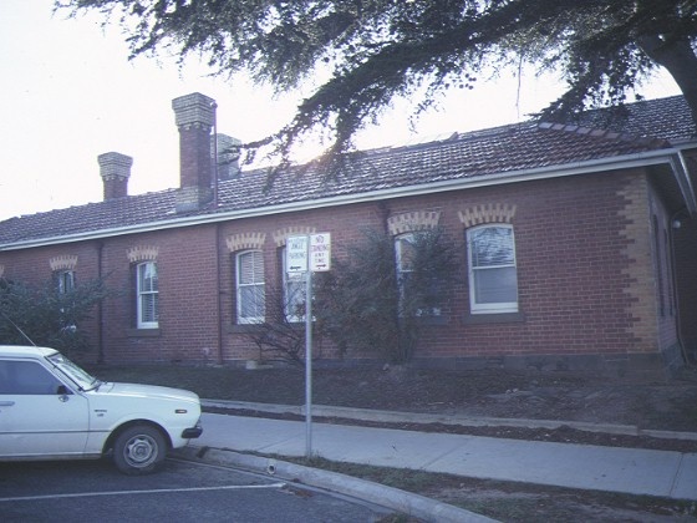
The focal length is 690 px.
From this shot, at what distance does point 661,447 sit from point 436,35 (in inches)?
234

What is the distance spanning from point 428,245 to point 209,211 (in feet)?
20.3

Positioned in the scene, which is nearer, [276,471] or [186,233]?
[276,471]

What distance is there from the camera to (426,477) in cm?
733

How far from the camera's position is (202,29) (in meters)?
9.72

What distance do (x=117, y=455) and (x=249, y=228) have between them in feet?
29.2

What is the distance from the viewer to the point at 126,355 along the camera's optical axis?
17845mm

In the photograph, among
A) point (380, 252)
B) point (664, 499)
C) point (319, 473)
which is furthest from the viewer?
point (380, 252)

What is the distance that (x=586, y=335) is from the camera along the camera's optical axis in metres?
12.2

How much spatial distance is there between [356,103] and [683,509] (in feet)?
19.8

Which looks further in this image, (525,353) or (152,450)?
(525,353)

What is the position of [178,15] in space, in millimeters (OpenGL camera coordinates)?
(-2334, 3376, -9416)

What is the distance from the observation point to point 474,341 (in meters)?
13.2

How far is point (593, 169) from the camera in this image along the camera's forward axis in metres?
12.1

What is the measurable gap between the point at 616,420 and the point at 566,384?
1990 millimetres

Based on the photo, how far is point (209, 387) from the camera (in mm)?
13839

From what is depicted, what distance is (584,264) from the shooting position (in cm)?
1234

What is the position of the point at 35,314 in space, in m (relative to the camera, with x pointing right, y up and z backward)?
(-7.06, -1.19, -15.40)

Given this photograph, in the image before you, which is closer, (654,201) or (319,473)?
(319,473)

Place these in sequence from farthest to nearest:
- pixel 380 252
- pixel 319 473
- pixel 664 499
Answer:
1. pixel 380 252
2. pixel 319 473
3. pixel 664 499

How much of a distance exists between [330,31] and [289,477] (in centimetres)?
608

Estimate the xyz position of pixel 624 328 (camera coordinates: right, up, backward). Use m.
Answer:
(4.73, -1.14, -11.88)

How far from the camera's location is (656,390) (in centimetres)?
1057
